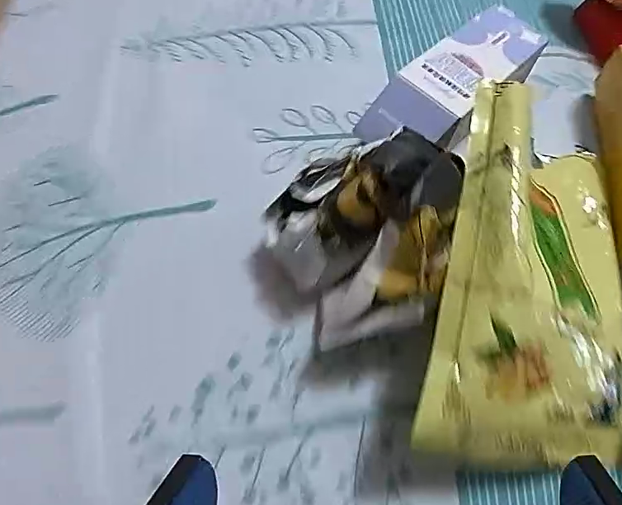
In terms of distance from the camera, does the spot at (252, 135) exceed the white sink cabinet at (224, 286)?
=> I can't find the white sink cabinet in this picture.
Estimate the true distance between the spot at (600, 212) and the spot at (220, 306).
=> 172 millimetres
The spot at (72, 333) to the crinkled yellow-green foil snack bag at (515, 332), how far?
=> 174 millimetres
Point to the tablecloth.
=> (138, 283)
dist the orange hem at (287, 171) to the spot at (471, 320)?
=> I can't tell, because I don't see any orange hem.
